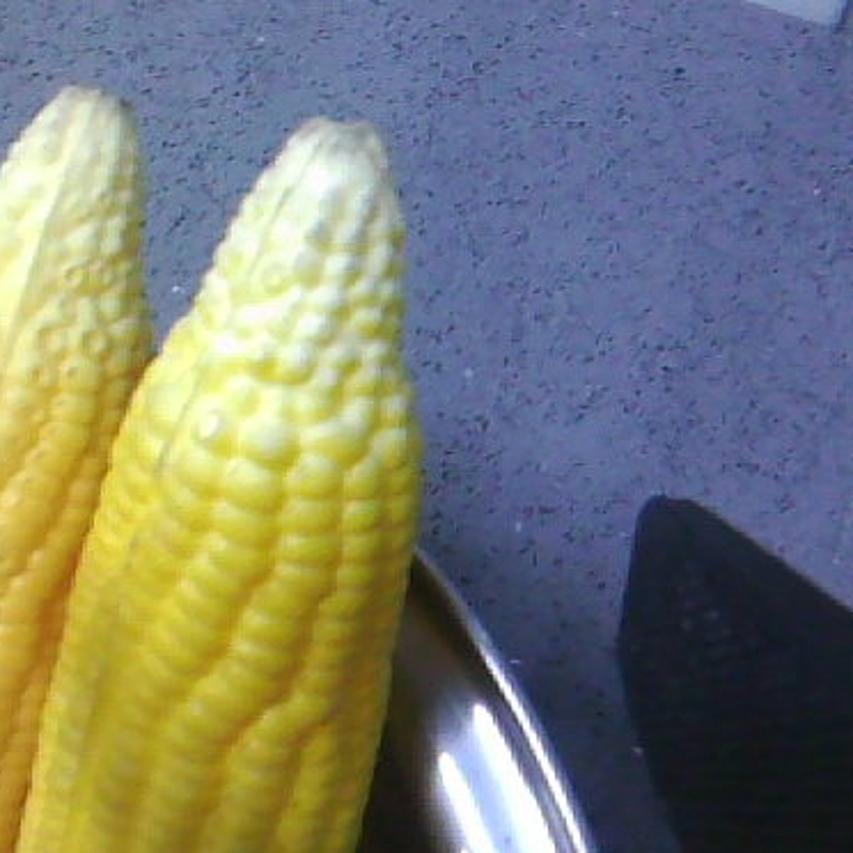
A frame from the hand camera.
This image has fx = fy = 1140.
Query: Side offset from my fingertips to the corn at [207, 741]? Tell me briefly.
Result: Roughly 1.0 centimetres to the left.
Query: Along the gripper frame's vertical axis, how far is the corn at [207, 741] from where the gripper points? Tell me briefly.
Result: Around 3.3 centimetres down, I think.
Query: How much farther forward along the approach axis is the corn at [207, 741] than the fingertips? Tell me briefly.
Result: Roughly 1.4 centimetres.
